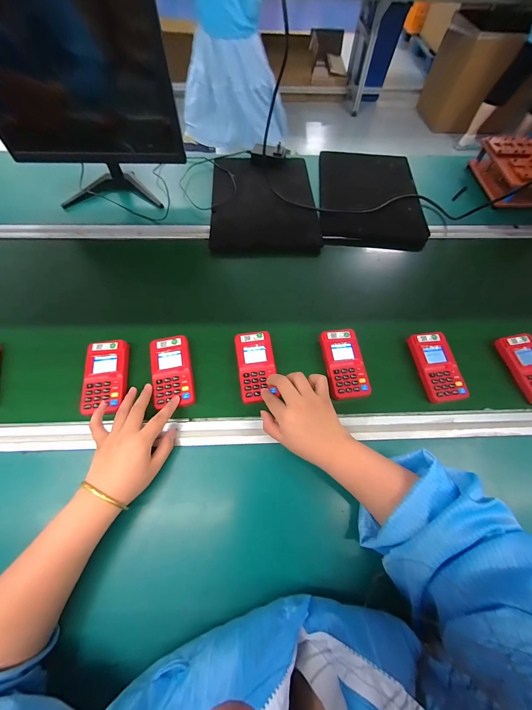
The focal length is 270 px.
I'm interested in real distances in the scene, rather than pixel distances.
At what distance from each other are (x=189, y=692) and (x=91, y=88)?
166.3 cm

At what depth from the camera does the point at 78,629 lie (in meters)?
0.307

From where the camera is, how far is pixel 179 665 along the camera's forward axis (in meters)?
0.252

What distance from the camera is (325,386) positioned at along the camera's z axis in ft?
1.239

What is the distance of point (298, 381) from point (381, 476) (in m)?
0.154

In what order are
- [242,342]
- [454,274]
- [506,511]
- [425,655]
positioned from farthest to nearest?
1. [454,274]
2. [242,342]
3. [506,511]
4. [425,655]

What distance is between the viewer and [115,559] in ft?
1.123

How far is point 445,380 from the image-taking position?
1.473 ft

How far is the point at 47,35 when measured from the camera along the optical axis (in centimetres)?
89.1

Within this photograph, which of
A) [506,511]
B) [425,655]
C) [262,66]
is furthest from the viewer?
[262,66]

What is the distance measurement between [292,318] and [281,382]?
0.451 meters

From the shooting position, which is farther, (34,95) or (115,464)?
(34,95)

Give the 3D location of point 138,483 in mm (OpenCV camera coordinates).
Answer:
(-164, 165, 345)

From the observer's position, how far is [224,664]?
0.774 ft

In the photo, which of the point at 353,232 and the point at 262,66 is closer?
the point at 353,232

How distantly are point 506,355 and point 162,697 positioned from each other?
63.9 centimetres

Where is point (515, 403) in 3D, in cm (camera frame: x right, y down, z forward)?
(42.1, 8.2, 45.3)

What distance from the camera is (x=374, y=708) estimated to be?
0.176 metres

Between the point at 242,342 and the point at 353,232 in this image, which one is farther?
the point at 353,232

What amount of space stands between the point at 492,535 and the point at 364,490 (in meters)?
0.130

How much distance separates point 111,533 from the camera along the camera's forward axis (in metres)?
0.349

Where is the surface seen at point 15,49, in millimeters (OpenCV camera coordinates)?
(-808, -985, 865)

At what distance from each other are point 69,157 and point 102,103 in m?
0.824
